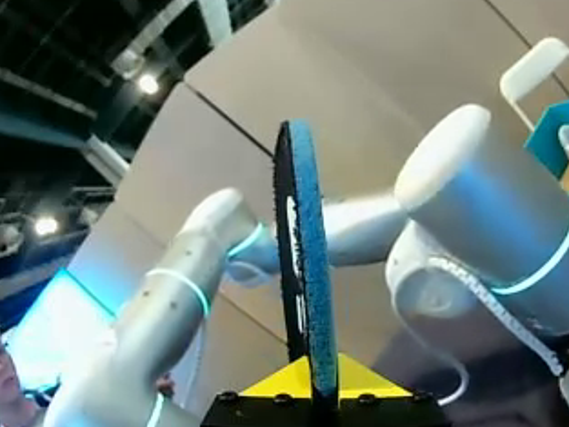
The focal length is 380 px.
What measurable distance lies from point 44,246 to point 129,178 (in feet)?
18.941

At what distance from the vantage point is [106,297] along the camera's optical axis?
1.917 meters

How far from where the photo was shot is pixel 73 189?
20.582ft

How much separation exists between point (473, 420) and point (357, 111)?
1533 millimetres

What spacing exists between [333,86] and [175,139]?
799mm

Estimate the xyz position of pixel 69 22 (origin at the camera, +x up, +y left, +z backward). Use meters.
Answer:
(2.586, 3.027, -4.202)

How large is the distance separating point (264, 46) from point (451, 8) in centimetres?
100.7

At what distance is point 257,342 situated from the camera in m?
2.044

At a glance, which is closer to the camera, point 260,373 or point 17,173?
point 260,373

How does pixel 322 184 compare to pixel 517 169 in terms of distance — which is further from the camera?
pixel 322 184

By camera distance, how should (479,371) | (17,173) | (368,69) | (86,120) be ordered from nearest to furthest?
(479,371)
(368,69)
(17,173)
(86,120)

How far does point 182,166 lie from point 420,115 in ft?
4.054

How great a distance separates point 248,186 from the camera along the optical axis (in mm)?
1747

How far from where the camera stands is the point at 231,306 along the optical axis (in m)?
2.037

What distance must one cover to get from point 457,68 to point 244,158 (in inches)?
47.24

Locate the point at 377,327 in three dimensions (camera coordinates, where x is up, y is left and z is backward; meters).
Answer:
(-0.594, -0.471, -1.876)

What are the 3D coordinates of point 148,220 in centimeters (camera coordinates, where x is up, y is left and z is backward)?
(-3.7, 72.6, -194.7)

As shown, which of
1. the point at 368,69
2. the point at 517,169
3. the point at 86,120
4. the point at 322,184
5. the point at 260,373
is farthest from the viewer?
the point at 86,120

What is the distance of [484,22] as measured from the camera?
1.660 metres

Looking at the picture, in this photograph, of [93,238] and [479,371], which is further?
[93,238]

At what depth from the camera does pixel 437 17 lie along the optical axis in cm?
169.9

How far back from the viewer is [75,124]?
5.744 meters

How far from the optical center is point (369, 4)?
1730mm
